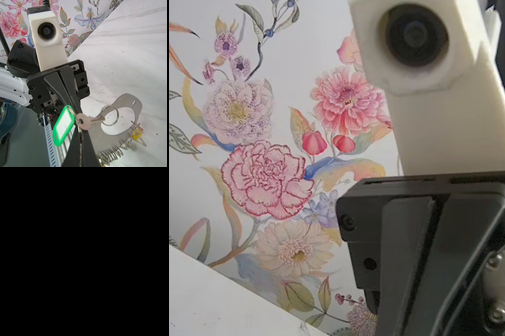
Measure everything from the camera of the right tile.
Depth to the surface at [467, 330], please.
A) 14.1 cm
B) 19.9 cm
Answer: A
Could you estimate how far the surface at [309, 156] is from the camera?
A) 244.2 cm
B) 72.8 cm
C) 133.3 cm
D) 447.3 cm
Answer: B
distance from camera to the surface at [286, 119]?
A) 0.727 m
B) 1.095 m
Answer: A
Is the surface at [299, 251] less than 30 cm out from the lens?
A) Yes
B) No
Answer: B
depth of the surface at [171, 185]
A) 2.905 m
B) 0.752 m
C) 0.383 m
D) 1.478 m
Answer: B
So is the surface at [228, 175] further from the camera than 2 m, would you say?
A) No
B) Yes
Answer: A
